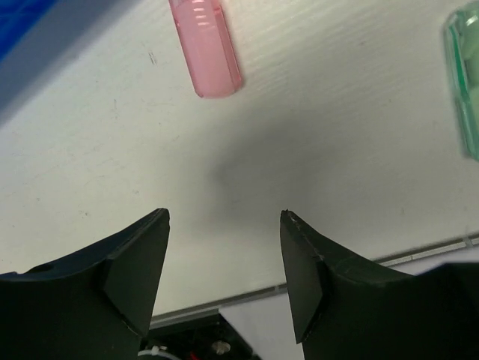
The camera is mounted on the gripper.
side shift to align with the translucent pink plastic stick: 1.0 cm left
the shallow blue plastic compartment tray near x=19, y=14 offset left or right of the fingertips: 10.6 cm left
the shallow blue plastic compartment tray depth value: 15.0 cm
